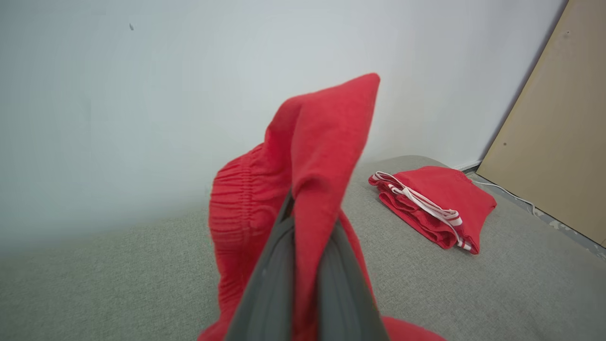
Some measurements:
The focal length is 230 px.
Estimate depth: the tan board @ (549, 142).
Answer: 930mm.
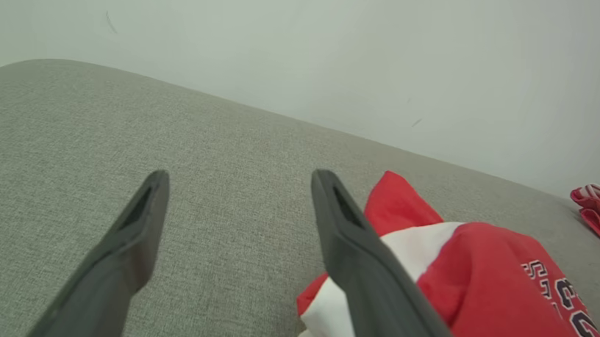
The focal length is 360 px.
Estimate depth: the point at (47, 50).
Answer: 539mm.
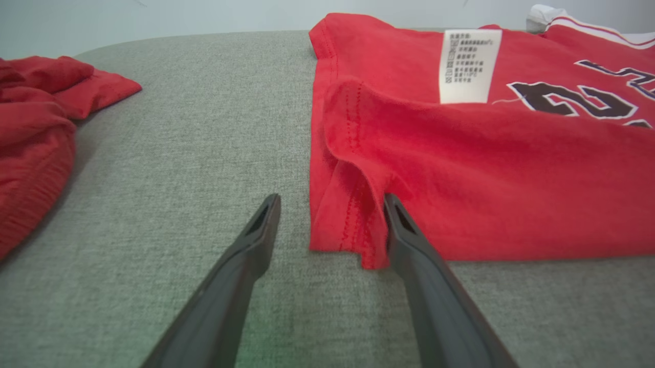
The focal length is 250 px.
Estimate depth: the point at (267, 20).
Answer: 411mm.
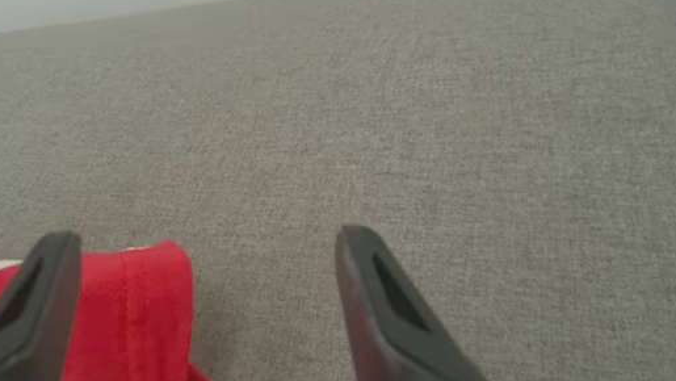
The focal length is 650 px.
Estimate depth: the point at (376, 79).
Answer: 271mm.
